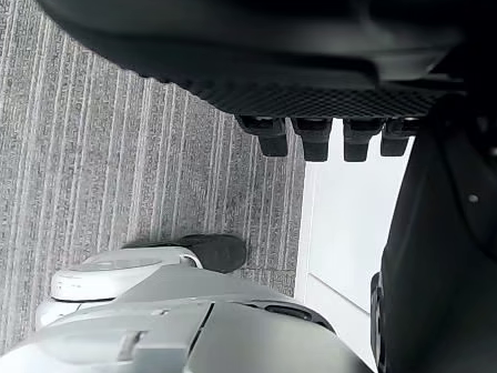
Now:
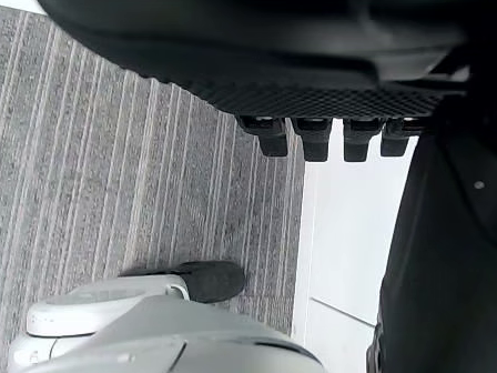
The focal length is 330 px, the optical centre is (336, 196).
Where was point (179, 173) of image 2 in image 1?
[179, 146]
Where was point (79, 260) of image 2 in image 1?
[84, 232]
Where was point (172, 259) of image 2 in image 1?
[174, 232]
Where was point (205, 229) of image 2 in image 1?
[206, 203]
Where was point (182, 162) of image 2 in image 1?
[181, 135]
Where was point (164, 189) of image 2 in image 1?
[165, 162]
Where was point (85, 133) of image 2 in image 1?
[84, 105]
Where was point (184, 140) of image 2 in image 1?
[183, 112]
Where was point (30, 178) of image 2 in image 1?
[32, 151]
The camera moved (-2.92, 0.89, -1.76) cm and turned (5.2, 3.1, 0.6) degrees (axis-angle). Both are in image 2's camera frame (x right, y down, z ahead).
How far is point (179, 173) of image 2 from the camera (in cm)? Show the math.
Same point in image 1: (179, 146)
Lens distortion: small
Without the rotation = (179, 146) rotated by (-5.2, -3.1, -0.6) degrees = (158, 177)
Parallax in x = 158 - 179 = -21 px
Pixels from centre = 158 - 336 = -178 px
Depth = (focal length * move right - pixels from centre * move ahead) / parallax = (330 * (-2.92) - (-178) * (-1.76)) / (-21) = (-963.6 - 313.28) / (-21) = -1276.88 / (-21) = 60.8 cm
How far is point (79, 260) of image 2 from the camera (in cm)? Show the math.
Same point in image 1: (84, 232)
Lens distortion: small
Without the rotation = (84, 232) rotated by (-5.2, -3.1, -0.6) degrees = (51, 268)
Parallax in x = 51 - 79 = -28 px
Pixels from centre = 51 - 336 = -285 px
Depth = (focal length * move right - pixels from centre * move ahead) / parallax = (330 * (-2.92) - (-285) * (-1.76)) / (-28) = (-963.6 - 501.6) / (-28) = -1465.2 / (-28) = 52.3 cm
